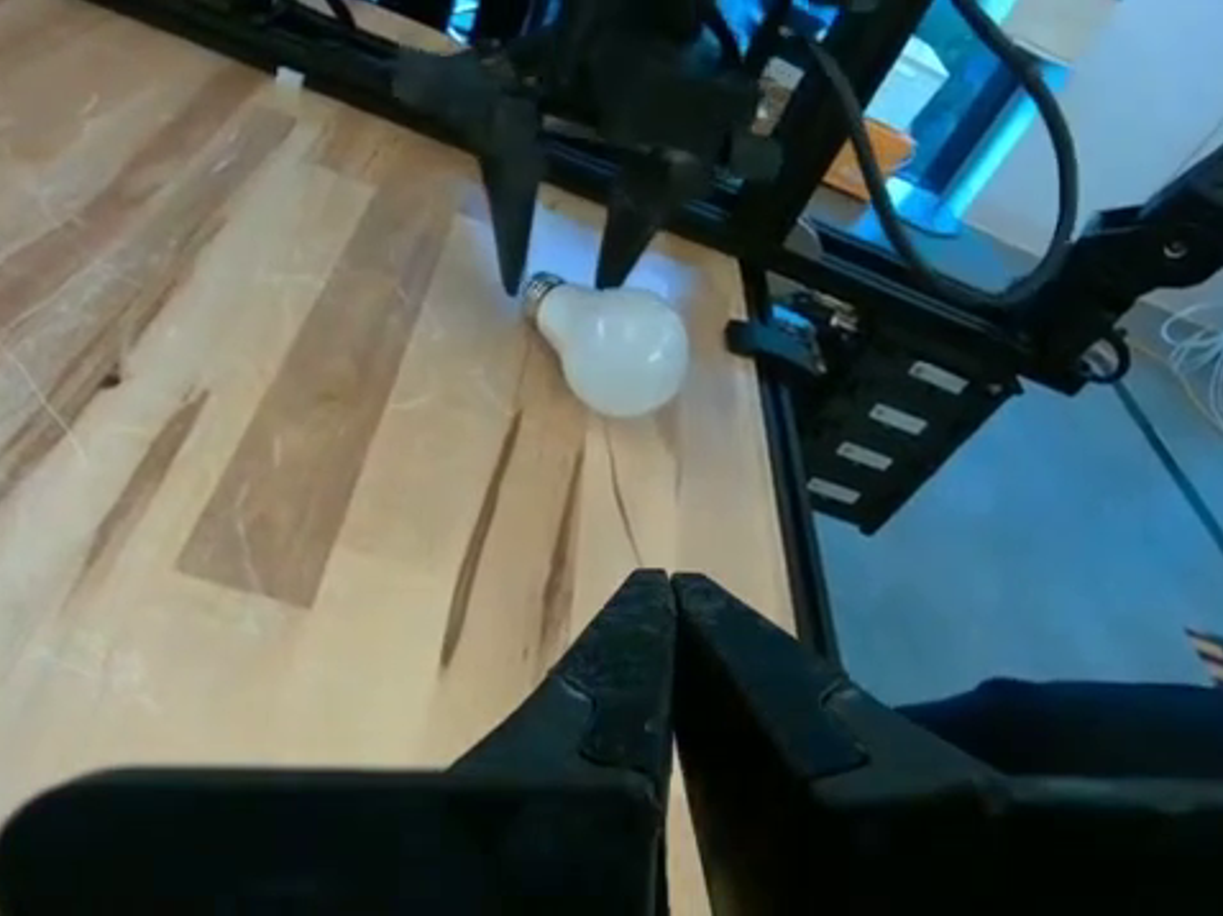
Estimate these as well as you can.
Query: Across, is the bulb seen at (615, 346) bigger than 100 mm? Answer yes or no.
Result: No
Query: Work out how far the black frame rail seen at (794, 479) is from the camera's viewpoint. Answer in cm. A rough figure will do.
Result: The black frame rail seen at (794, 479) sits about 44 cm away.
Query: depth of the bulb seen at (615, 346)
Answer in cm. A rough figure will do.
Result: It's about 40 cm away.
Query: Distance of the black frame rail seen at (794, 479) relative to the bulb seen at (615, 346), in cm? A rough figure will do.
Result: Just about 12 cm.
